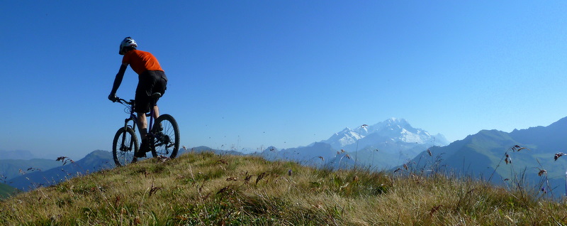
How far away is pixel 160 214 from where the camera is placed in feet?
7.38

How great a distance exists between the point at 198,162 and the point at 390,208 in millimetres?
4902

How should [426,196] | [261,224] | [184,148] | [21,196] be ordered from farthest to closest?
[184,148] → [21,196] → [426,196] → [261,224]

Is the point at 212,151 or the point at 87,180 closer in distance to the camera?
the point at 87,180

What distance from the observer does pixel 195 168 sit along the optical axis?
5332 mm

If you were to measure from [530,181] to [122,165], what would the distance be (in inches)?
308

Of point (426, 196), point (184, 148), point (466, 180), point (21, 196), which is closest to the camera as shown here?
point (426, 196)

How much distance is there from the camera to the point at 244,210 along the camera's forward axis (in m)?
2.60

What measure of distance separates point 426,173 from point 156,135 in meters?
5.55

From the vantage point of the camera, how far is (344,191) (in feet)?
10.3

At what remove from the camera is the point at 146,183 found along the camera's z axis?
398 cm

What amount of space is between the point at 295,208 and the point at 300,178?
1435 millimetres

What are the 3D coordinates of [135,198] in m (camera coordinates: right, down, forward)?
(-1.47, 0.85, 2.83)

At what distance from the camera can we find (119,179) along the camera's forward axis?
17.0 feet

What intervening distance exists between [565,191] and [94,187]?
562cm

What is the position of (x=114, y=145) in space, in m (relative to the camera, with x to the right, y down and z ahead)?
(-4.69, 0.90, 7.88)

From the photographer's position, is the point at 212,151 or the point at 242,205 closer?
the point at 242,205

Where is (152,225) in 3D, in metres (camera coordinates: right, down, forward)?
(-0.97, 0.83, 2.10)

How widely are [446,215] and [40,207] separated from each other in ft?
12.9

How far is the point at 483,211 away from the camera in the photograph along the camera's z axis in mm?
2234

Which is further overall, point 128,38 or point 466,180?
point 128,38

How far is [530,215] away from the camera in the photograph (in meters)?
1.82

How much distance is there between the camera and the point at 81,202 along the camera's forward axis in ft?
9.67
